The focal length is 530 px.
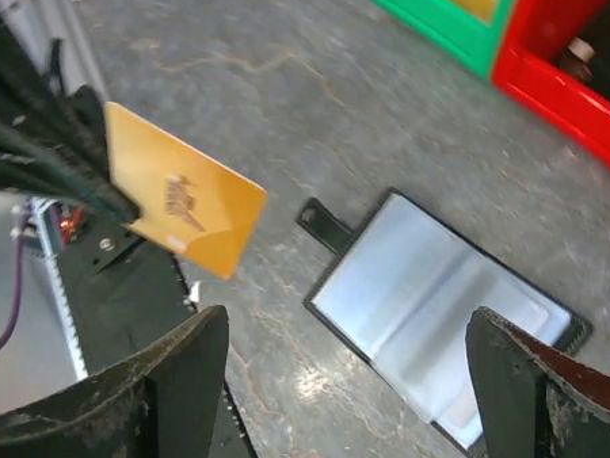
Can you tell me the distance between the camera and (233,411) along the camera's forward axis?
1.253 ft

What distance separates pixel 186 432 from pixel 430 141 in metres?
0.294

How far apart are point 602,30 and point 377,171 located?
166 mm

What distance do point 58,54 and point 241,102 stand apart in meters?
0.274

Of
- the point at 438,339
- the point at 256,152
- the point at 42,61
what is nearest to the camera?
the point at 438,339

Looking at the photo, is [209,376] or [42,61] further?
[42,61]

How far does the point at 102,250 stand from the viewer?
1.582ft

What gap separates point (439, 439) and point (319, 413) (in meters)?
0.083

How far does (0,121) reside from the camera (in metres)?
0.181

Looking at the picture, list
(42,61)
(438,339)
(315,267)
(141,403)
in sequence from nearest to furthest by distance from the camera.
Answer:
(141,403)
(438,339)
(315,267)
(42,61)

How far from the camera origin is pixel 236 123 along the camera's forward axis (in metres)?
0.456

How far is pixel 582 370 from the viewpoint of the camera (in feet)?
0.299

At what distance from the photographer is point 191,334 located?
0.396 feet

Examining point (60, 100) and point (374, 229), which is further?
point (374, 229)

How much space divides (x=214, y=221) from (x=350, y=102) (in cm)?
24.4

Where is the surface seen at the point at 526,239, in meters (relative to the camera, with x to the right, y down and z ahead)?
(0.135, 0.006, 0.314)

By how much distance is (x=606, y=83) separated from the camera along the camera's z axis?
1.003 feet

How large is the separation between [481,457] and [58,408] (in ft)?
0.881

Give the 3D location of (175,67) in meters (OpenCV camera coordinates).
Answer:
(-0.119, -0.150, 0.514)

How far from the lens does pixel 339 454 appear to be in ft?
1.096

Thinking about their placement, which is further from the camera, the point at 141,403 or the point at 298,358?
the point at 298,358

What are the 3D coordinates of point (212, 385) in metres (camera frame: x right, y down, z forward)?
(-0.023, 0.039, 0.133)

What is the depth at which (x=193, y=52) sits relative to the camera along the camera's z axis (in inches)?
19.97
